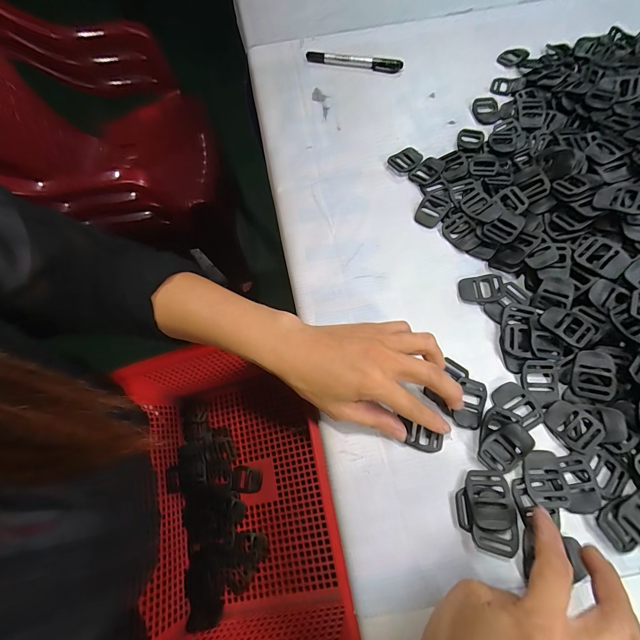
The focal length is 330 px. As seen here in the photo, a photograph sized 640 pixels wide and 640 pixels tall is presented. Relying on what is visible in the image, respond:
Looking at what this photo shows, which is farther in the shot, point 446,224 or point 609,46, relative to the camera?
point 609,46

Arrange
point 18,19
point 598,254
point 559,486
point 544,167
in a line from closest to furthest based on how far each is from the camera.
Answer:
point 559,486
point 598,254
point 544,167
point 18,19

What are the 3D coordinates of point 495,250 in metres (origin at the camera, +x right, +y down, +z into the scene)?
(0.173, -0.068, 0.326)

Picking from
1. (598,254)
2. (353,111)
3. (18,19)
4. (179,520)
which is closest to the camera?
(598,254)

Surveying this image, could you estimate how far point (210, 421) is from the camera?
433 millimetres

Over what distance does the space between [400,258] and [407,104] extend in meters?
0.237

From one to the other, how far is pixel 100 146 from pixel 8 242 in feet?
2.831

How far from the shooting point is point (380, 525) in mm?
251

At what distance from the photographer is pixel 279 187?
383 mm

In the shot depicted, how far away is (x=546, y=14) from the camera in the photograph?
0.518 meters

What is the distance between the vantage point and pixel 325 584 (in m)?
0.348

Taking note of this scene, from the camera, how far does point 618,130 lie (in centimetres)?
33.6

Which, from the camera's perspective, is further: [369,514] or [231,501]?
[231,501]

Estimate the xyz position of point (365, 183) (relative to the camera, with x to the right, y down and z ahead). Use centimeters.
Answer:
(5.1, -15.3, 37.3)

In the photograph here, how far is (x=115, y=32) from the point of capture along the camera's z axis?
0.781 metres

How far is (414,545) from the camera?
245 mm

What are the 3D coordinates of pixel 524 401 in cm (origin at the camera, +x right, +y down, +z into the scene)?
(16.7, 6.7, 27.2)

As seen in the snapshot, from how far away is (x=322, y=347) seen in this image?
24.6cm

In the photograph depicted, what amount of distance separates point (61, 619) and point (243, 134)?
116.9cm

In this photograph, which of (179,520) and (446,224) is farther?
(179,520)

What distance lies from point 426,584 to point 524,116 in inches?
19.07

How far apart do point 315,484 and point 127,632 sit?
0.665 ft

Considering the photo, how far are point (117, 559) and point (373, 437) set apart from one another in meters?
0.192
